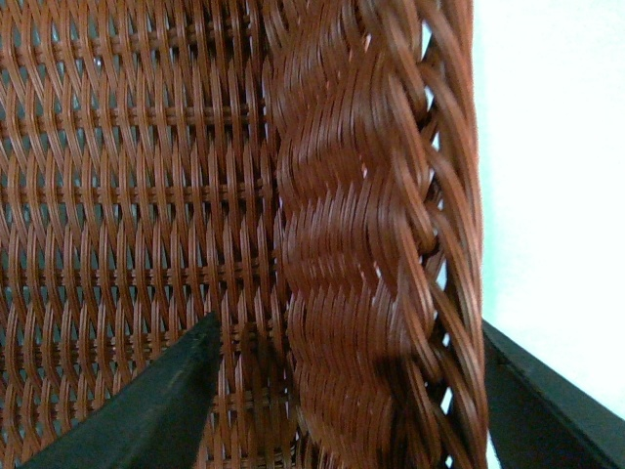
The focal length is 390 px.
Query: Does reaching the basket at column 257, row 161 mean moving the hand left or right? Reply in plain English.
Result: To bring the tool in line with the basket at column 257, row 161, nudge it left.
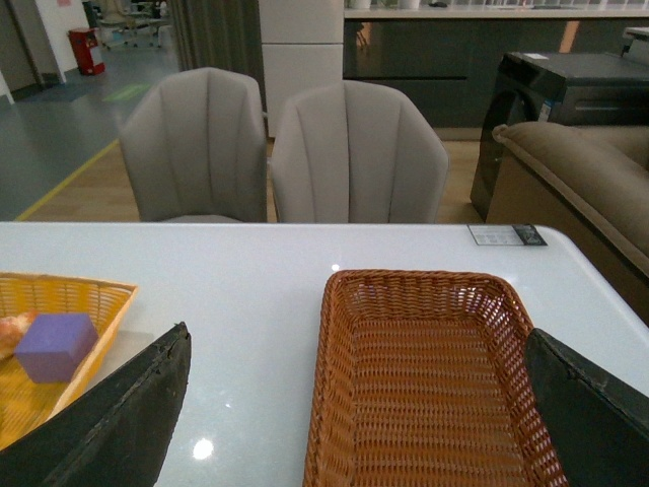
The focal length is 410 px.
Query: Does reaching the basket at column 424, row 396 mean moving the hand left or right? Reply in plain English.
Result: To bring the tool in line with the basket at column 424, row 396, nudge it right.
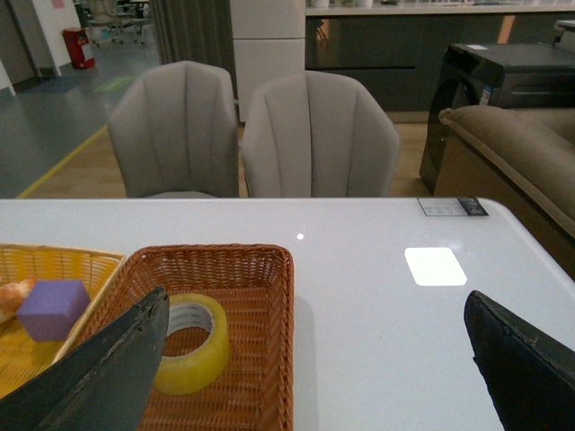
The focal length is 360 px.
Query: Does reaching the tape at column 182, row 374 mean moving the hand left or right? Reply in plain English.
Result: To bring the tool in line with the tape at column 182, row 374, nudge it left.
